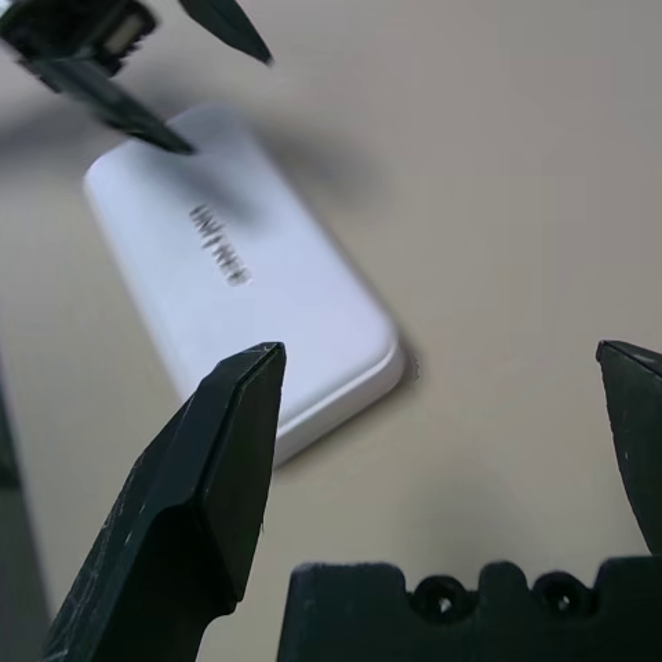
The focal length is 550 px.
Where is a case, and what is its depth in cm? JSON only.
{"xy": [244, 262], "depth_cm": 26.3}
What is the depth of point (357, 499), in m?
0.213
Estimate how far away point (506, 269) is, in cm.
25.8
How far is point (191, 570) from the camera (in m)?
0.080
